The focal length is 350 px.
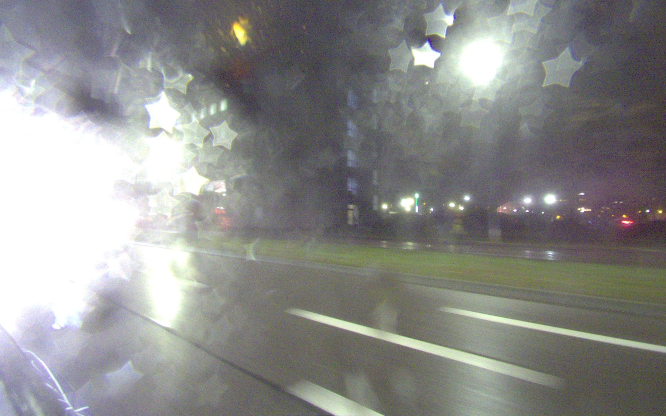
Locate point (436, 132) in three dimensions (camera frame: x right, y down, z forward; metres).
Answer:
(7.30, -4.82, 23.21)

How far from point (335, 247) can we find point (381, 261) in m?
4.00

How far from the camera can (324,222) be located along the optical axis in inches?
1762

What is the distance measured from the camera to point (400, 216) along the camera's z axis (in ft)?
170

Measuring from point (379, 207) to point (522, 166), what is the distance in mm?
34205

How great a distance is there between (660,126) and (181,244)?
2167 centimetres

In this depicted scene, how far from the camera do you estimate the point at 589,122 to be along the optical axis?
1704 centimetres

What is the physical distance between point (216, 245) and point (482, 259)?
9.90 meters

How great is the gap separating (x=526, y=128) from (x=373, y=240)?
37.7 feet

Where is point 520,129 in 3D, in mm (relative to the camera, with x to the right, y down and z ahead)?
(11209, -4365, 20090)

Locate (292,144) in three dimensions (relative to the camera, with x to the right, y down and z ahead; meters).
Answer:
(-4.37, -7.53, 42.70)

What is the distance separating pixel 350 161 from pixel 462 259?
40.8 meters

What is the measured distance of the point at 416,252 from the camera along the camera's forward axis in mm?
11555

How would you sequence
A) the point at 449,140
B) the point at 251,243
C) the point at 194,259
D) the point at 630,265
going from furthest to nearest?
the point at 449,140 > the point at 251,243 > the point at 194,259 > the point at 630,265

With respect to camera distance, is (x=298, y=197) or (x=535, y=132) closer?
(x=535, y=132)

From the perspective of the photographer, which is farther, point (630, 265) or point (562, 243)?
point (562, 243)

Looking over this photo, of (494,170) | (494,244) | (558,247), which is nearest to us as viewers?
(558,247)

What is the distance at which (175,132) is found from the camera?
2518 inches

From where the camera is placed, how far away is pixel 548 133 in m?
19.8

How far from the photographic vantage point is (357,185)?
50079 millimetres

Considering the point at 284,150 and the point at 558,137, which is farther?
the point at 284,150

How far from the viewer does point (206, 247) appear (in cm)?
1336

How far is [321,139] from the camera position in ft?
147
